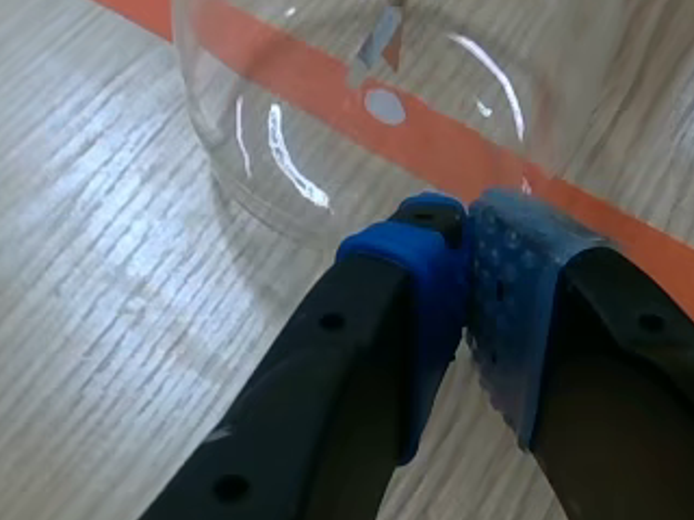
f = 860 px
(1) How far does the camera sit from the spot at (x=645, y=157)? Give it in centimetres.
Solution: 21.9
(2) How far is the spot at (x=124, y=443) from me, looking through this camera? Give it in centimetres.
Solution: 18.1
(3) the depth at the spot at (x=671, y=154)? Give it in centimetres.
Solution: 21.9
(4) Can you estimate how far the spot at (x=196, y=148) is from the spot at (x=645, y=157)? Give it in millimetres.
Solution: 116
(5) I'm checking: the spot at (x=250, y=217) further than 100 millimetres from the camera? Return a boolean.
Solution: true
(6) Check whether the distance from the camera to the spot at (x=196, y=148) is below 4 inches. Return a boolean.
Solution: false
